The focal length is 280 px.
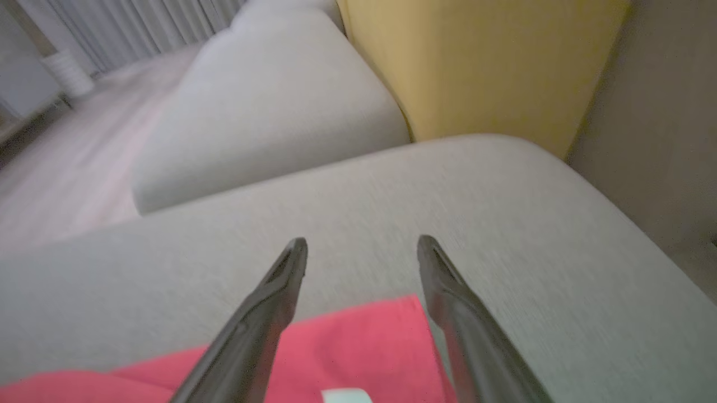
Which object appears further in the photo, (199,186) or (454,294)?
(199,186)

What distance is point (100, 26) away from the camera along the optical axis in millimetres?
2616

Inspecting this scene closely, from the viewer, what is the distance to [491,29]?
0.35 metres

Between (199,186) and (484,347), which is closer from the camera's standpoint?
(484,347)

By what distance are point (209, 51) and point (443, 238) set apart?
1091 mm

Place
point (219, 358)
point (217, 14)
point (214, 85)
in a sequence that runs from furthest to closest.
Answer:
point (217, 14), point (214, 85), point (219, 358)

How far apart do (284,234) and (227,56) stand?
2.629ft

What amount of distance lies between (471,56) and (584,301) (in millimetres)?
343

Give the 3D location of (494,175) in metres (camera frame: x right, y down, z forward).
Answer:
(0.147, -0.053, 0.298)

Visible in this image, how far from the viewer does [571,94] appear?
43.7 cm

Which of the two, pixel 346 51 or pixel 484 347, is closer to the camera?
pixel 484 347

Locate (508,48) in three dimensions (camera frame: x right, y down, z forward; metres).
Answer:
(0.206, -0.241, 0.372)

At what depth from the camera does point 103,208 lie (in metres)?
1.09

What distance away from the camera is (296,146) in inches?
19.41

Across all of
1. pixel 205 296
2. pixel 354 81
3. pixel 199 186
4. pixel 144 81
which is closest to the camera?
pixel 205 296

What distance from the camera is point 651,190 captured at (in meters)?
0.43

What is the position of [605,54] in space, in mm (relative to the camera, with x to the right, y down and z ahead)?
(376, -258, 400)

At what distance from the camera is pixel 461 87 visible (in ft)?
1.36

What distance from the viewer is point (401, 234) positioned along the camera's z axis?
0.835 ft

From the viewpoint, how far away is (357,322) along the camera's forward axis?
0.609ft

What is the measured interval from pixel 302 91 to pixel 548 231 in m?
0.51

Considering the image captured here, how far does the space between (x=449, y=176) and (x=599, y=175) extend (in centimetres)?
40.7

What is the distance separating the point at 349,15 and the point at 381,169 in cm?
109.2
